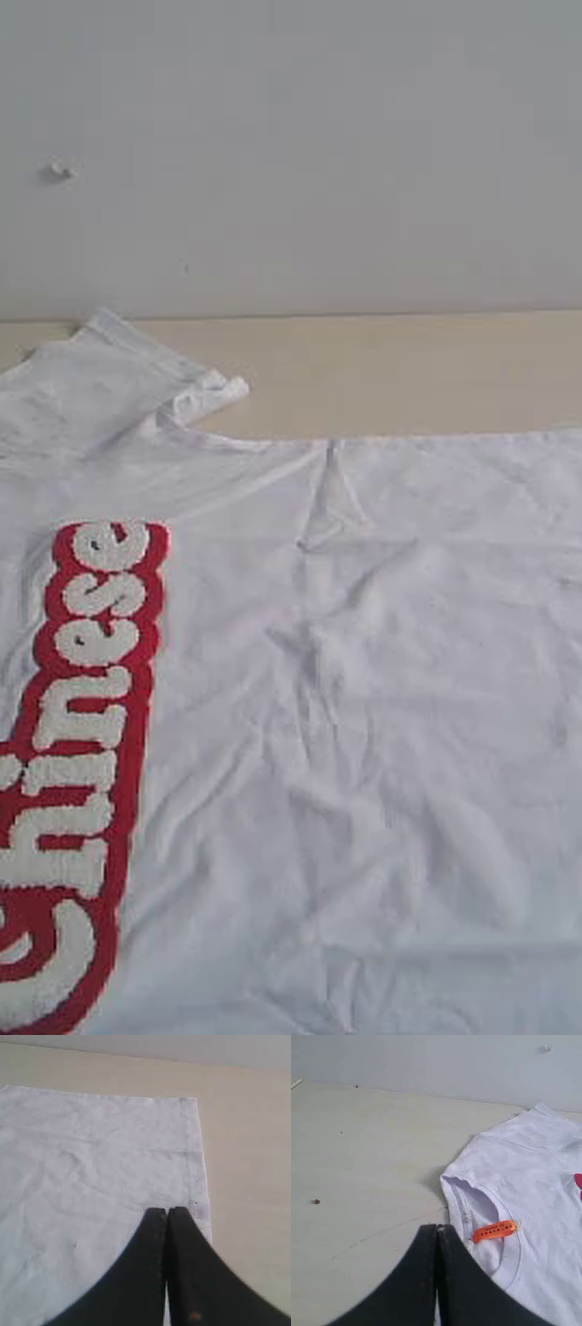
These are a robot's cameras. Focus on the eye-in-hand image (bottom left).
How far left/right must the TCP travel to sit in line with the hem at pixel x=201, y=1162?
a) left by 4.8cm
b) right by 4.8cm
b) right by 4.8cm
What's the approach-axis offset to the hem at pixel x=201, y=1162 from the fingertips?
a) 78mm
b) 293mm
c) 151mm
b) 293mm
